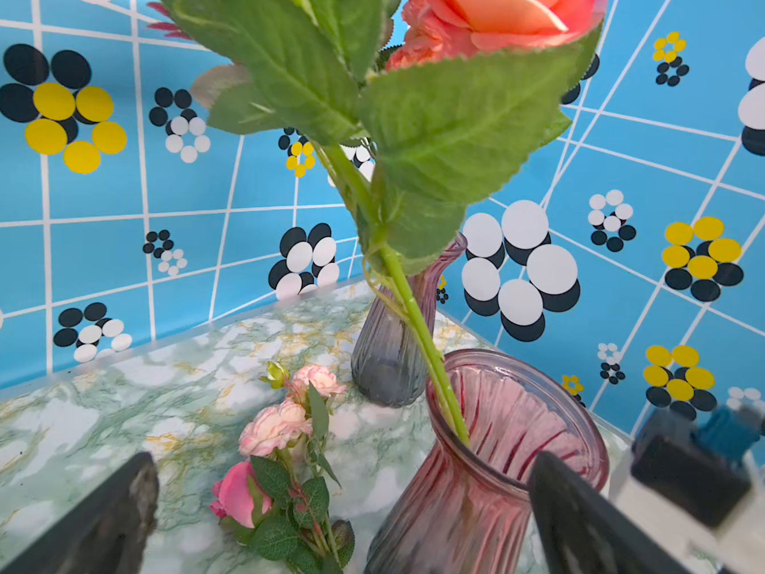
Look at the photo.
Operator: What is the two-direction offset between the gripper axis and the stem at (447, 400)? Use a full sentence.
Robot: The in-plane displacement from the gripper axis to the stem at (447, 400) amounts to 59mm to the right and 66mm down.
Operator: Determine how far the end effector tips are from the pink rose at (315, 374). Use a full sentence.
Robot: From the end effector fingertips to the pink rose at (315, 374) it is 348mm.
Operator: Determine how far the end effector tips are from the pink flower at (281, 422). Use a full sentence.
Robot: From the end effector fingertips to the pink flower at (281, 422) it is 307mm.
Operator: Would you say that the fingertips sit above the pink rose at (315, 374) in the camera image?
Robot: No.
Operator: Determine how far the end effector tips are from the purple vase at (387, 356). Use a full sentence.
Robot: From the end effector fingertips to the purple vase at (387, 356) it is 380mm.
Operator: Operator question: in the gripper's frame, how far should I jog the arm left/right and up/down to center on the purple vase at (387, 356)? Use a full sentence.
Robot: Aligning the claw with the purple vase at (387, 356) in the gripper's own frame takes 64mm to the right and 223mm down.
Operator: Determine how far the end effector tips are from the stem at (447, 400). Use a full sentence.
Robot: From the end effector fingertips to the stem at (447, 400) it is 123mm.
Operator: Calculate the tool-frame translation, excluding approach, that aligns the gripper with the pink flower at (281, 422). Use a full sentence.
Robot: The alignment correction needed for the pink flower at (281, 422) in the end effector's frame is 54mm to the left and 221mm down.
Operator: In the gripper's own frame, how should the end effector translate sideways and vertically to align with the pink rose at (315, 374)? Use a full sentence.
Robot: Aligning the claw with the pink rose at (315, 374) in the end effector's frame takes 22mm to the left and 220mm down.
